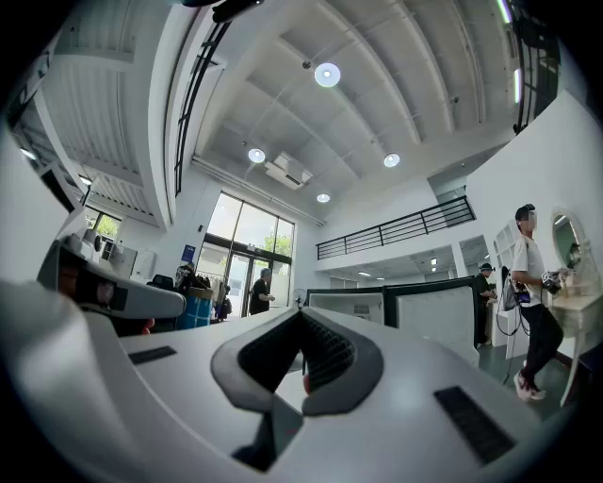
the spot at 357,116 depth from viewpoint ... 3.05m.
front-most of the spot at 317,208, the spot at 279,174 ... The spot at 279,174.
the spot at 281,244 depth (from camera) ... 5.57m.
